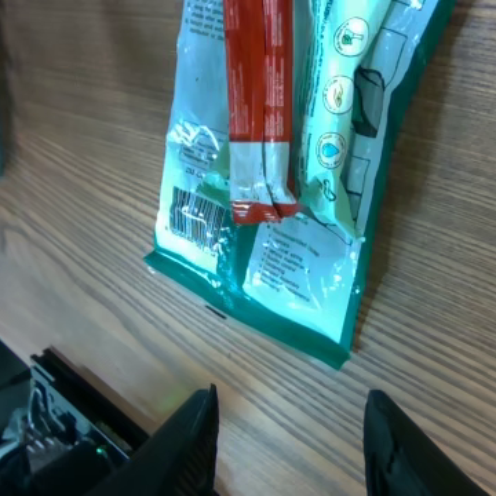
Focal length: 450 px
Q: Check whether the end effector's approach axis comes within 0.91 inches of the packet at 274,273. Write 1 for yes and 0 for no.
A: 0
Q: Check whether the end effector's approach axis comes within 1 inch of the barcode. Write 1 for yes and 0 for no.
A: 0
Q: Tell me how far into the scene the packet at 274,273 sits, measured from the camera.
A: The depth is 9.1 inches.
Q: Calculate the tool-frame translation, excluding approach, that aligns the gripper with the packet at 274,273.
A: It's 0.3 inches to the left and 1.5 inches down in the gripper's frame.
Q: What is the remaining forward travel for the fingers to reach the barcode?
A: The barcode is 6.3 inches ahead.
